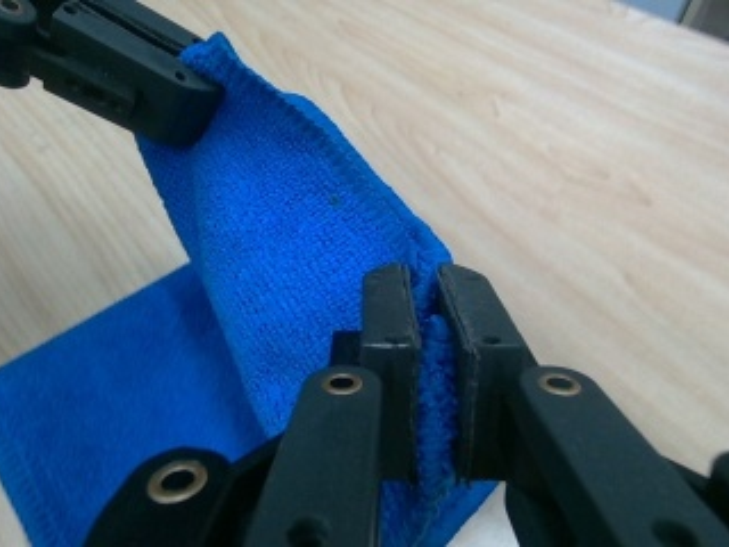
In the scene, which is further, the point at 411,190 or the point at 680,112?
the point at 680,112

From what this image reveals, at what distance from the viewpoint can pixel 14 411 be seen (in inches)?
6.67

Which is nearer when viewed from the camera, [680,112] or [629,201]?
[629,201]

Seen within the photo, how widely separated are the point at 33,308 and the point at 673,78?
383 mm

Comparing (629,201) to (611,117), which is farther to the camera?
(611,117)

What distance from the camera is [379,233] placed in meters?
0.107

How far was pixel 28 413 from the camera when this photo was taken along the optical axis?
6.68 inches

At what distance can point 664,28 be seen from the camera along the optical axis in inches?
13.97

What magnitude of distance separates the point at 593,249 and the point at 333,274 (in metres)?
0.166

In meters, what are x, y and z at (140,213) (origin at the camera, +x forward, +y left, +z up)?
(0.249, 0.112, 0.030)

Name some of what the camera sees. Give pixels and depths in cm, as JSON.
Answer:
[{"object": "blue cloth", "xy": [295, 240], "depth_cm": 11.5}]

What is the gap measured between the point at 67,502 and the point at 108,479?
12mm

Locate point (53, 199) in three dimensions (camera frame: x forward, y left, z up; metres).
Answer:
(0.257, 0.160, 0.038)

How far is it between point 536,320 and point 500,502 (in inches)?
2.97

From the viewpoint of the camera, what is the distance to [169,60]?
12.8 cm

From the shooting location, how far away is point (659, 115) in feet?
0.950

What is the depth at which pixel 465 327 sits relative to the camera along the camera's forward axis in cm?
7.9

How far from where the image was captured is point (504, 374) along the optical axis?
0.073 metres
